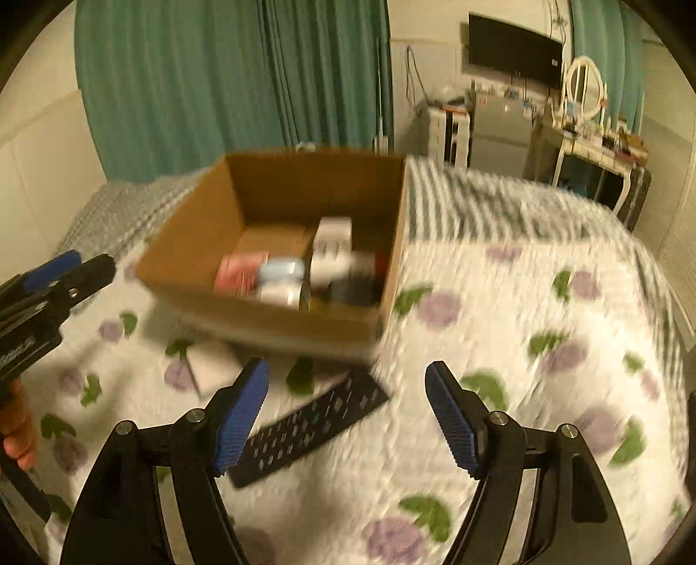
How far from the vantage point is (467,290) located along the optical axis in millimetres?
262

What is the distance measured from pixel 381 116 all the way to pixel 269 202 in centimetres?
192.6

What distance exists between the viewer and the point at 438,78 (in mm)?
1368

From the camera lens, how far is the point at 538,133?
1.328 metres

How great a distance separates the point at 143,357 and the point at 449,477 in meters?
0.330

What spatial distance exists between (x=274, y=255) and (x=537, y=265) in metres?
0.315

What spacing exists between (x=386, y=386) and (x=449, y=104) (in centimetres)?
169.7

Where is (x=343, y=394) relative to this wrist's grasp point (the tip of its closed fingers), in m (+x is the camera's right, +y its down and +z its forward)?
(-0.004, 0.045, 0.074)

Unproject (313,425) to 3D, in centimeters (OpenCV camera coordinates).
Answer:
(-2.7, 10.8, 19.7)

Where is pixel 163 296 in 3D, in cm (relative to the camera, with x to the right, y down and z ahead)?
(-15.6, 0.4, 19.0)

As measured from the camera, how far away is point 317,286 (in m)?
0.260

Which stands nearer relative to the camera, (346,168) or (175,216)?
(175,216)

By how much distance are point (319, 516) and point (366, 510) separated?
36 mm

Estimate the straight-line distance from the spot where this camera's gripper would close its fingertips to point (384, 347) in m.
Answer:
0.117

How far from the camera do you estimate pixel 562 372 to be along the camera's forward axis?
17.3 cm

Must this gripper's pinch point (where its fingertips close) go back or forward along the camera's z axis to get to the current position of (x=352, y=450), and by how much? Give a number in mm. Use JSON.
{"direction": "forward", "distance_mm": 55}

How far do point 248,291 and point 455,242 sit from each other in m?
0.247

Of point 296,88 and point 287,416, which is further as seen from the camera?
point 296,88

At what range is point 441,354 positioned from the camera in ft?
0.741

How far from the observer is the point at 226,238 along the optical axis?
1.030 ft

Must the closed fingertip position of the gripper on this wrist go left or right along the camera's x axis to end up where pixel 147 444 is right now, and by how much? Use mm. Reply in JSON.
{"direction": "left", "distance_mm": 65}

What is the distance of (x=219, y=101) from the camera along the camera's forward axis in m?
1.146

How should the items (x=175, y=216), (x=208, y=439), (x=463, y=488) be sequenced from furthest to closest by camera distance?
(x=175, y=216) > (x=463, y=488) > (x=208, y=439)

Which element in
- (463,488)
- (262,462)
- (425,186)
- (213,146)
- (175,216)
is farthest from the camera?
(213,146)

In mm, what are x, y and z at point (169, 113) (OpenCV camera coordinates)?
(-857, -861, 863)

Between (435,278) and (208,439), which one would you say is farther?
(435,278)

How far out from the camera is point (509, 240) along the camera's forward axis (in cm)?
28.1
